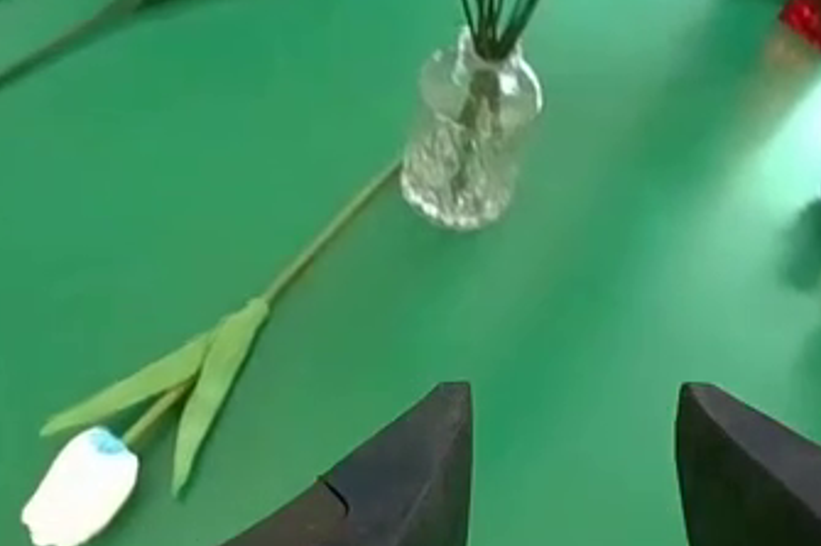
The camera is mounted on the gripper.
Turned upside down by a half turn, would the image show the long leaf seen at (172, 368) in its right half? yes
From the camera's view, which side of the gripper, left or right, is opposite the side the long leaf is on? right
